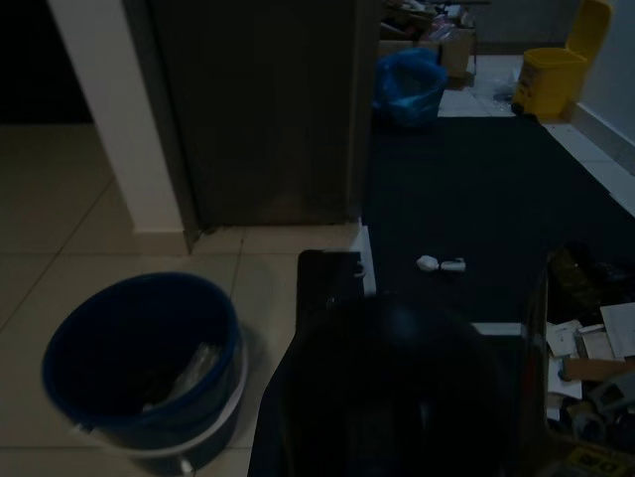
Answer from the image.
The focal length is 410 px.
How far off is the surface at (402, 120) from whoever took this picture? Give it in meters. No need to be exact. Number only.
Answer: 1.65
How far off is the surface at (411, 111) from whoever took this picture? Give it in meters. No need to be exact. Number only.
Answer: 1.62
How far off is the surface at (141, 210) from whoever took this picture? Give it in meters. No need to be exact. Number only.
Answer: 1.01
